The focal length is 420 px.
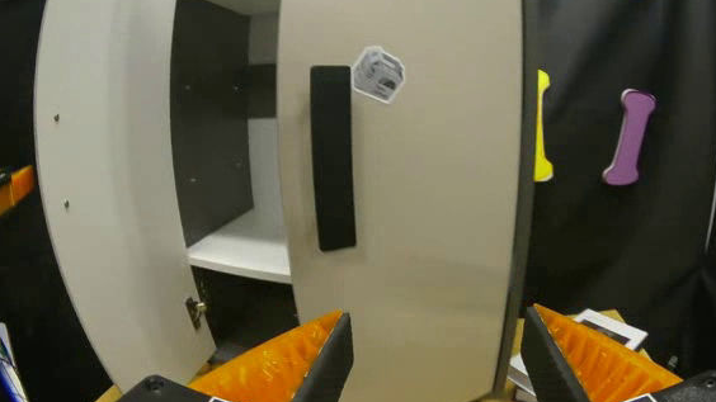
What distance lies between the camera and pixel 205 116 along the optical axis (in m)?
0.632

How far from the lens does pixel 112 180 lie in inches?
17.79

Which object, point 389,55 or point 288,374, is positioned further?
point 389,55

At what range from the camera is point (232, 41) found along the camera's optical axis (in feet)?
2.204

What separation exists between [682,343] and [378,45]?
4.573 ft

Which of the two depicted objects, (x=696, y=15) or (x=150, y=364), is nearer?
(x=150, y=364)

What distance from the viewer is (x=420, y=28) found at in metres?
0.312

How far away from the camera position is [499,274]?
41.7 cm

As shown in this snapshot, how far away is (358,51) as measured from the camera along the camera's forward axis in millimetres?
303

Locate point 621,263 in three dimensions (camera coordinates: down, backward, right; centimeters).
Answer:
(20.8, -90.5, 68.8)

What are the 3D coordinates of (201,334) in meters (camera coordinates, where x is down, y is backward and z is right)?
(0.257, -0.619, -0.272)

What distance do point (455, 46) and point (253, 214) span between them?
0.566 metres

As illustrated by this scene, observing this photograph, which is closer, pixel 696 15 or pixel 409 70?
pixel 409 70

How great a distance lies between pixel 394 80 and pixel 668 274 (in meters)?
1.100

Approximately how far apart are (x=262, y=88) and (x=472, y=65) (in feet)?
1.721

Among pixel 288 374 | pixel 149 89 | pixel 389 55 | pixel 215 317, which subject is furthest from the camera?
pixel 215 317

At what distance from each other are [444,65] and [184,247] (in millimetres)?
491

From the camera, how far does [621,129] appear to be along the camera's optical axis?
794mm

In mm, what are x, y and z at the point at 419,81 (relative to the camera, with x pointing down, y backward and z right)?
(-114, -327, 50)

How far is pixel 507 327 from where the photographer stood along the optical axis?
0.450 meters

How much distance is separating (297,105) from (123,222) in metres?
0.339

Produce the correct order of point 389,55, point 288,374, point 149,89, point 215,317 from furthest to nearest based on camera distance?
point 215,317 → point 149,89 → point 389,55 → point 288,374

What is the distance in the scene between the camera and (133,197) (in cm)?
49.0
